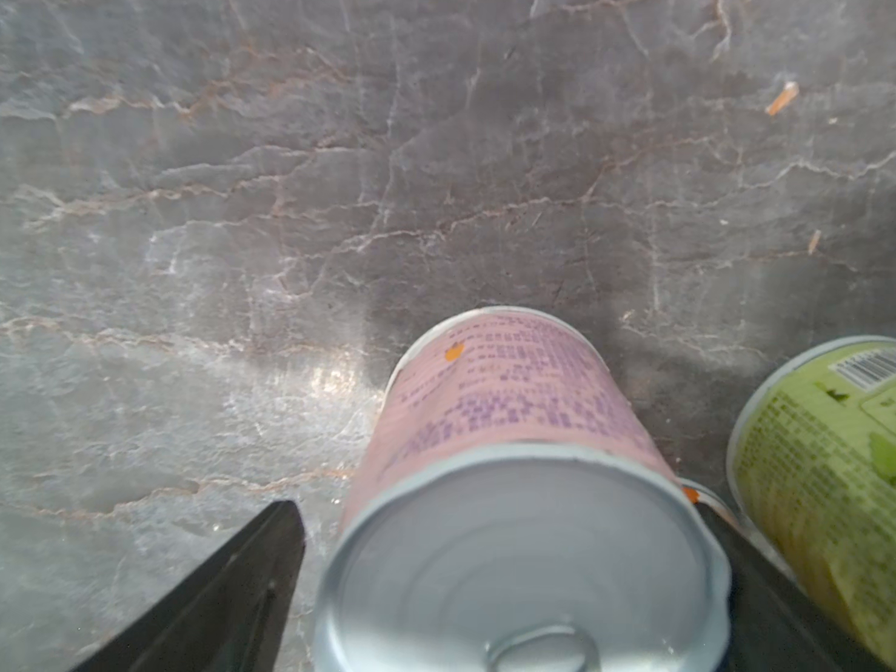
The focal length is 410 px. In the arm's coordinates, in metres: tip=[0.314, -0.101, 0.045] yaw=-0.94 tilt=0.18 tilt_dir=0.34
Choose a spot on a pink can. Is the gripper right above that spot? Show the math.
Pink can: at (499, 398)
Where the gripper would land: (481, 530)
Error right in the image: about 0.003 m
Error up in the image: about 0.038 m
Image right, in the arm's axes = (cos(yaw), sin(yaw)) = (cos(-0.94), sin(-0.94)) = (0.590, -0.808)
Image up, in the arm's axes = (-sin(yaw), cos(yaw)) = (0.808, 0.590)
Move = error right * image right + error up * image up = 0.003 * (0.590, -0.808) + 0.038 * (0.808, 0.590) = (0.032, 0.020) m
Goal = tip + move = (0.314, -0.101) + (0.032, 0.020) = (0.346, -0.081) m
Length of the move = sqrt(0.032^2 + 0.020^2) = 0.038 m
Lined up (within 0.02 m)? 0.038 >= 0.02, so no
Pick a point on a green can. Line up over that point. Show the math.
Green can: at (878, 448)
Where the gripper would land: (481, 530)
Error right in the image: about 0.093 m
Error up in the image: about 0.016 m
Image right, in the arm's axes = (cos(yaw), sin(yaw)) = (cos(-0.94), sin(-0.94)) = (0.590, -0.808)
Image up, in the arm's axes = (-sin(yaw), cos(yaw)) = (0.808, 0.590)
Move = error right * image right + error up * image up = 0.093 * (0.590, -0.808) + 0.016 * (0.808, 0.590) = (0.068, -0.066) m
Goal = tip + move = (0.314, -0.101) + (0.068, -0.066) = (0.382, -0.167) m
Length of the move = sqrt(0.068^2 + (-0.066)^2) = 0.095 m
Lined up before the move (within 0.02 m)? 0.095 >= 0.02, so no
